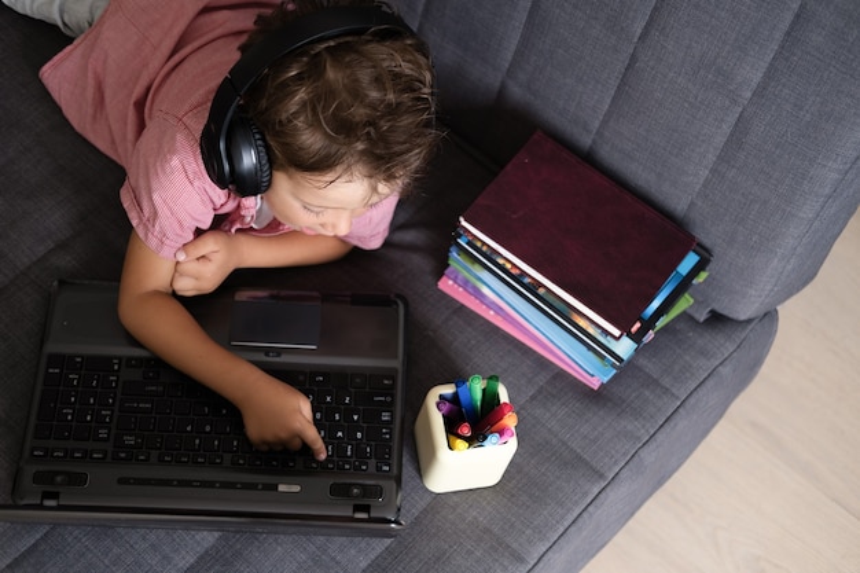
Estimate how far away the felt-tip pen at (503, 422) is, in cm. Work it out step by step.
Edges: (488, 431), (518, 419)
Real span parallel to the image plane ~ 3.3 cm
Span in pixels = sqrt((518 - 488)**2 + (431 - 419)**2) = 32 px
Focal length ~ 920 px
Distance = focal length * real span / span in pixels = 920 * 3.3 / 32 = 94.9 cm
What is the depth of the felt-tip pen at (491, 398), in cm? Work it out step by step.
Edges: (491, 375), (489, 414)
Real span parallel to the image plane ~ 4.1 cm
Span in pixels = sqrt((491 - 489)**2 + (414 - 375)**2) = 39 px
Distance = focal length * real span / span in pixels = 920 * 4.1 / 39 = 96.7 cm
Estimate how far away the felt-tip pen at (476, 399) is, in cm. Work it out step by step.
Edges: (472, 375), (478, 419)
Real span parallel to the image plane ~ 4.7 cm
Span in pixels = sqrt((478 - 472)**2 + (419 - 375)**2) = 44 px
Distance = focal length * real span / span in pixels = 920 * 4.7 / 44 = 98.3 cm
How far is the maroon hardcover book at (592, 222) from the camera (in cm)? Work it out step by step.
Edges: (497, 174), (657, 292)
Real span parallel to the image plane ~ 23.2 cm
Span in pixels = sqrt((657 - 497)**2 + (292 - 174)**2) = 199 px
Distance = focal length * real span / span in pixels = 920 * 23.2 / 199 = 107.3 cm
